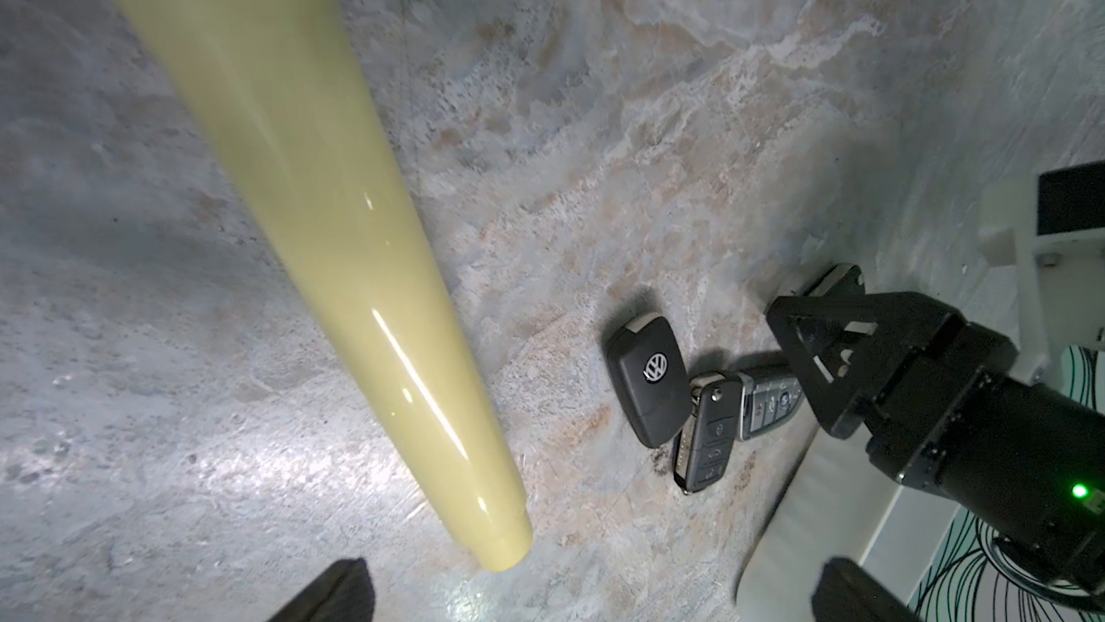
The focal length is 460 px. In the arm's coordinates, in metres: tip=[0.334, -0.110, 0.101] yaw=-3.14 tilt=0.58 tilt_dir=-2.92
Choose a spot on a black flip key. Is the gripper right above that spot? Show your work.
Black flip key: at (707, 433)
Where the gripper would land: (480, 429)
Error right in the picture ≈ 0.122 m
Error up in the picture ≈ -0.053 m
Picture right, in the arm's axes = (cos(yaw), sin(yaw)) = (cos(-3.14), sin(-3.14)) = (-1.000, -0.002)
Picture up, in the arm's axes = (-sin(yaw), cos(yaw)) = (0.002, -1.000)
Move = error right · picture right + error up · picture up = 0.122 · (-1.000, -0.002) + (-0.053) · (0.002, -1.000) = (-0.122, 0.053) m
New position = tip + move = (0.334, -0.110) + (-0.122, 0.053) = (0.212, -0.057) m
Distance to move = √((-0.122)² + 0.053²) = 0.133 m
Lined up (within 0.02 m)? 0.133 ≥ 0.02, so no
